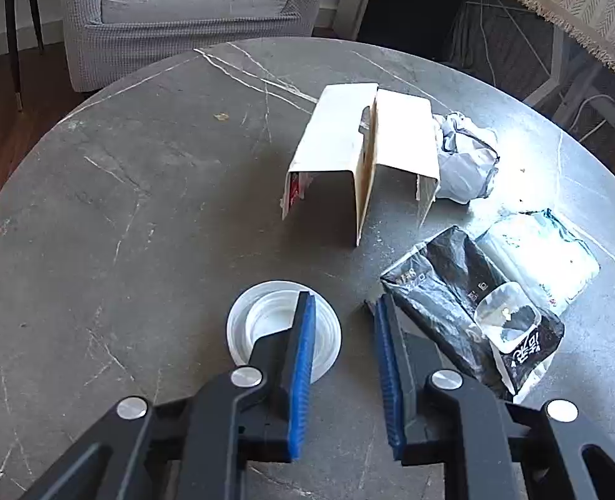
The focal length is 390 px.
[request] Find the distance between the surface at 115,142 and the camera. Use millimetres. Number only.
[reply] 181
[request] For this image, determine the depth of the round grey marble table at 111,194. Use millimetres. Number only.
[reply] 163
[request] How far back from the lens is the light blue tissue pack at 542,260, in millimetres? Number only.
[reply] 157
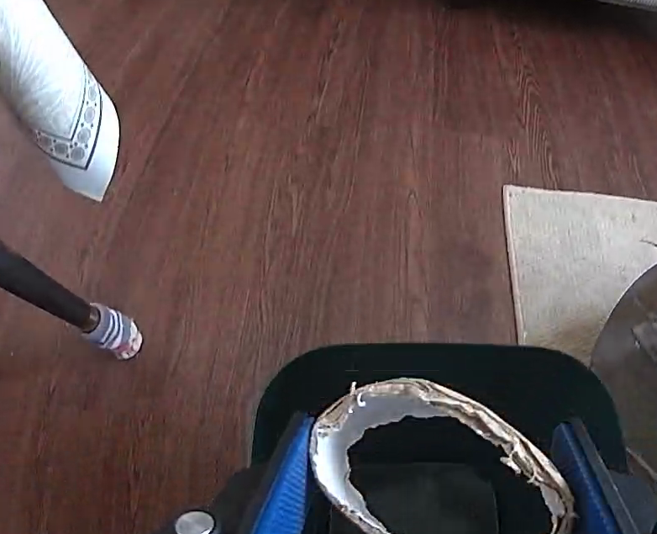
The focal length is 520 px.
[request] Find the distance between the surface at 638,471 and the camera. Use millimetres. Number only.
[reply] 371
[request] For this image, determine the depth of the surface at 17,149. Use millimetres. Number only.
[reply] 873
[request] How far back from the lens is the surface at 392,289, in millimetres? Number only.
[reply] 642
